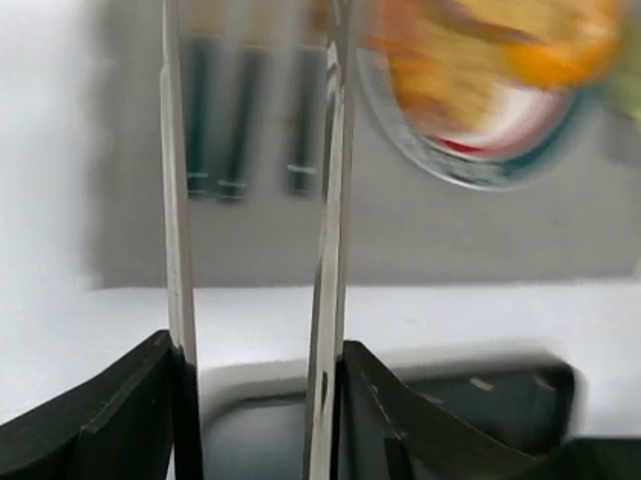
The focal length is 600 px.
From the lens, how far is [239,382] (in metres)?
0.37

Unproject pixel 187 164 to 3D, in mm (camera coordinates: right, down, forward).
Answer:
(-71, -40, 317)

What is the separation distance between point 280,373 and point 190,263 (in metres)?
0.10

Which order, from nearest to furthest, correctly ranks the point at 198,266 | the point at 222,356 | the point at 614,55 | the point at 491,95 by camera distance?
the point at 198,266 < the point at 222,356 < the point at 491,95 < the point at 614,55

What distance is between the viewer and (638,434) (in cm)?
60.6

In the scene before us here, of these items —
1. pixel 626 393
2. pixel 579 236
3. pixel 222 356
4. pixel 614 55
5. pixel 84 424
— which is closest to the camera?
pixel 84 424

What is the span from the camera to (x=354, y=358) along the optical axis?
12.4cm

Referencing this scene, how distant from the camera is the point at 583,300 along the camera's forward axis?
1.700 feet

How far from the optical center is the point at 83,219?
302mm

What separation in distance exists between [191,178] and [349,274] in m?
0.12

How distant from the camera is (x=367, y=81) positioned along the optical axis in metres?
0.35

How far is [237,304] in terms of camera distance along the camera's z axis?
14.11 inches

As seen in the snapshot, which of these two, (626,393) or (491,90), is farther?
(626,393)

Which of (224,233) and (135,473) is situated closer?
(135,473)

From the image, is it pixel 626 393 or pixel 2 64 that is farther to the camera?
pixel 626 393

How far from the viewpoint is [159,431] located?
0.12 metres

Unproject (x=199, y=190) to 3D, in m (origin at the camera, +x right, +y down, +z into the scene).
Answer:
(-0.066, -0.027, 0.324)

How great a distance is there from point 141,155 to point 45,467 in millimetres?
255

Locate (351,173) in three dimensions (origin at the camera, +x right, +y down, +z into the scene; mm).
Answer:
(18, -40, 373)

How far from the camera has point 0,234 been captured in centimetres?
28.5

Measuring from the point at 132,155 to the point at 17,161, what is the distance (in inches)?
2.14

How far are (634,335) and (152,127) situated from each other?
479 mm

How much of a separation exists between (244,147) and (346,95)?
0.07 metres
